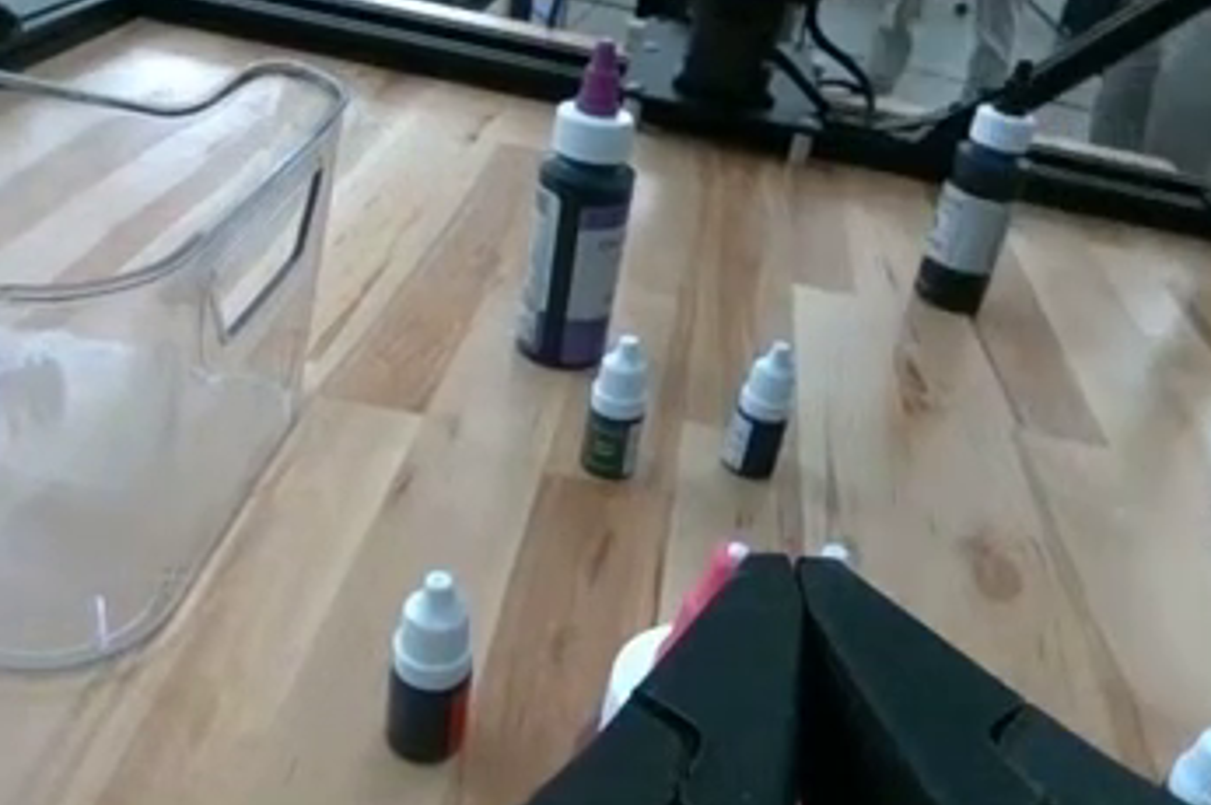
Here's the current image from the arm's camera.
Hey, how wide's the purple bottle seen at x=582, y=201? 3.4 cm.
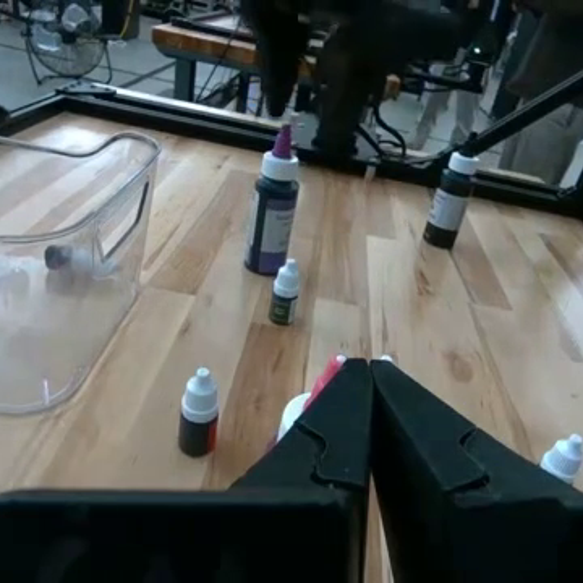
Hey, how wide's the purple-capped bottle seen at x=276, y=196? 3.2 cm.
